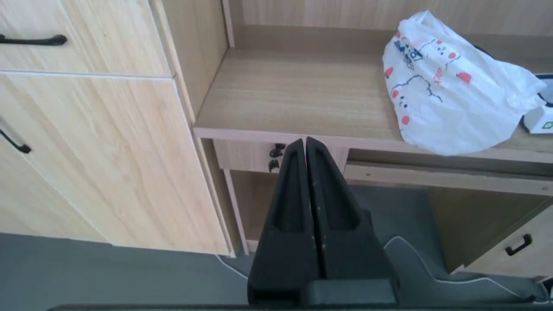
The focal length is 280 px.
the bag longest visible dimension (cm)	26.9
